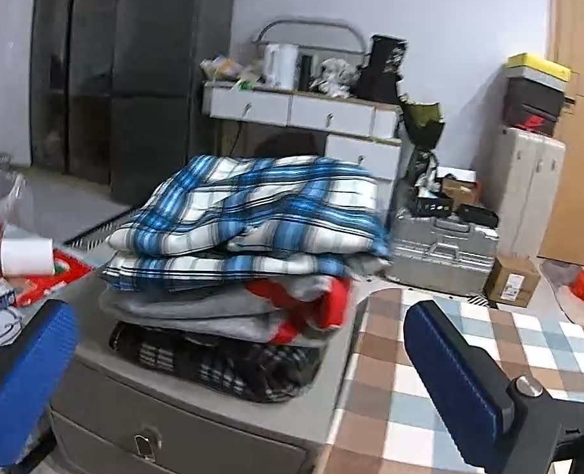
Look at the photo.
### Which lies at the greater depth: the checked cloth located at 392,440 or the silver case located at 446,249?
The silver case

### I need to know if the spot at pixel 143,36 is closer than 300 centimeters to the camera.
Yes

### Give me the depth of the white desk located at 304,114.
169.8 centimeters

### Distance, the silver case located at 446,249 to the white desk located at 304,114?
84.5 centimeters

